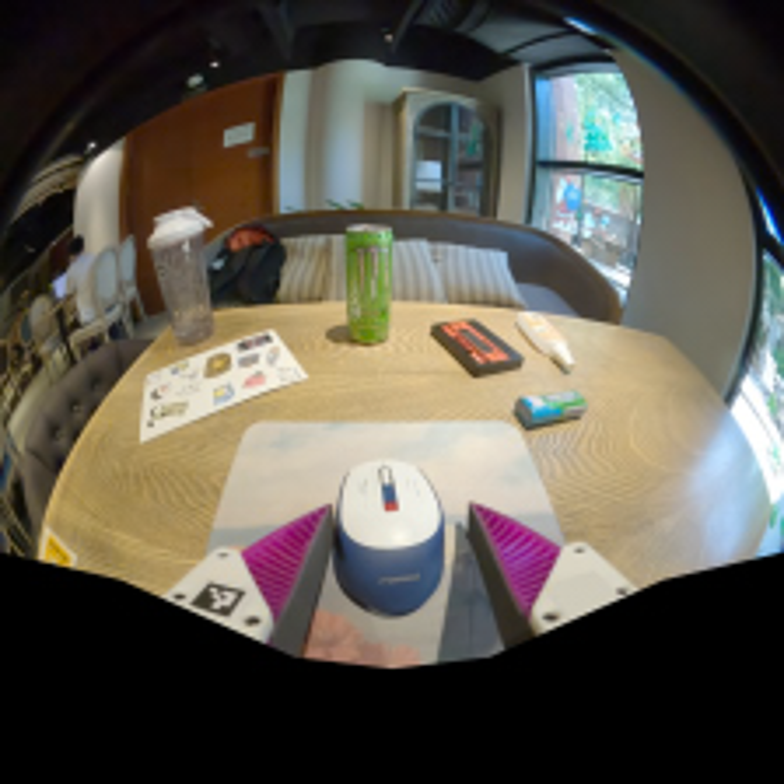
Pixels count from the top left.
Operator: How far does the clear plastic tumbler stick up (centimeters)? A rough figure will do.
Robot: 20 cm
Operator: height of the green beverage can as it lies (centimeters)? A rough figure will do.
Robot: 15 cm
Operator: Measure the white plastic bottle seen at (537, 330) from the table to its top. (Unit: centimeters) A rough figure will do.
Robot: 2 cm
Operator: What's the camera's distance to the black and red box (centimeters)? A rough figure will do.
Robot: 40 cm
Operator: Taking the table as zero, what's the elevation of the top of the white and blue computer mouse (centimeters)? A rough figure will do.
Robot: 5 cm
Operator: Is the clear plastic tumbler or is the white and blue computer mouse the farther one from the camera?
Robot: the clear plastic tumbler
